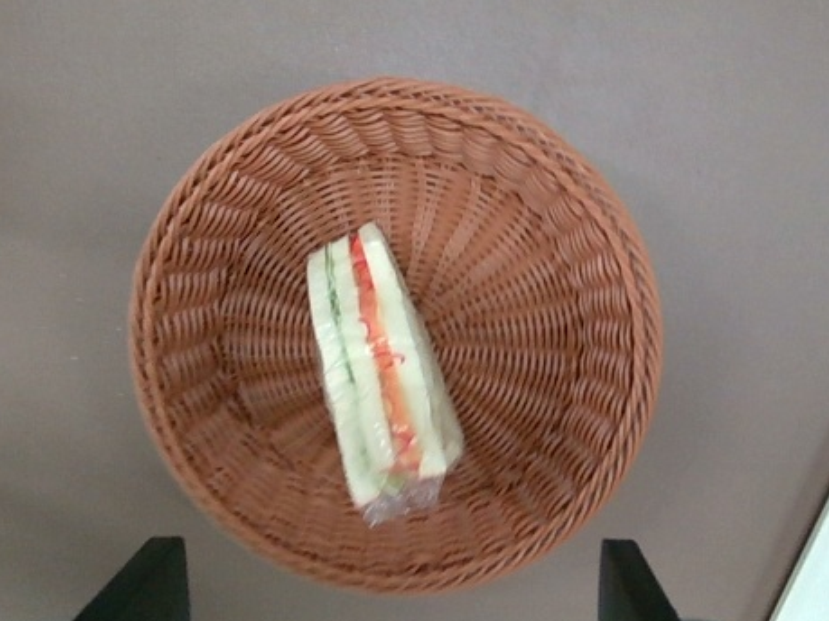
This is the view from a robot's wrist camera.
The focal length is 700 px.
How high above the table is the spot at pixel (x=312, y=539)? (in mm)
It's 40 mm up.
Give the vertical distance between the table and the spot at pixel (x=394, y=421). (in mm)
It's 113 mm up.
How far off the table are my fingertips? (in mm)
The drop is 277 mm.
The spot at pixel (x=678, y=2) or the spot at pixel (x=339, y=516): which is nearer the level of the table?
It's the spot at pixel (x=678, y=2).
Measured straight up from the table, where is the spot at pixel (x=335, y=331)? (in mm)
It's 72 mm up.
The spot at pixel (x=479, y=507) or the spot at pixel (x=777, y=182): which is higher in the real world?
It's the spot at pixel (x=479, y=507).
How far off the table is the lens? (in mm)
It's 424 mm up.
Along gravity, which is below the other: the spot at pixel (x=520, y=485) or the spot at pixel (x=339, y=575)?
The spot at pixel (x=520, y=485) is lower.
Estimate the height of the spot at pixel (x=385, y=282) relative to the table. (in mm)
Its height is 63 mm.
